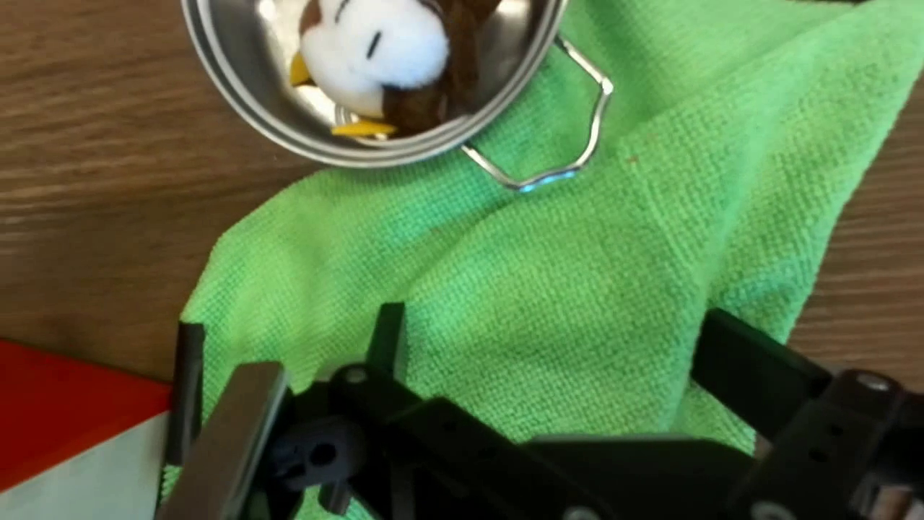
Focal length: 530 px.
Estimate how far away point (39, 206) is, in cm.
20.3
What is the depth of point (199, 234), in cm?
19.4
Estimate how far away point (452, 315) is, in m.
0.157
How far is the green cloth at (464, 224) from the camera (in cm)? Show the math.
Real span ≈ 18.3 cm
Edge pixels: (236, 224), (834, 224)
Apparent span = 834 - 236 = 598 px
Distance from the camera = focal length · real span / apparent span = 530 · 18.3 / 598 = 16.2 cm
